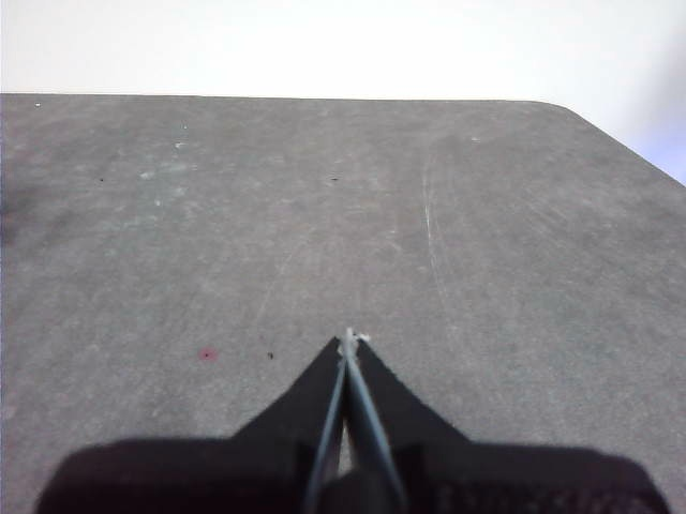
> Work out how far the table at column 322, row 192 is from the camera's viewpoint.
about 472 mm
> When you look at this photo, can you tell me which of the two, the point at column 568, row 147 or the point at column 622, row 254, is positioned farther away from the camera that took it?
the point at column 568, row 147
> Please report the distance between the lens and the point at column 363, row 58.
about 686 mm
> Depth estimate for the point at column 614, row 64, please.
about 714 mm
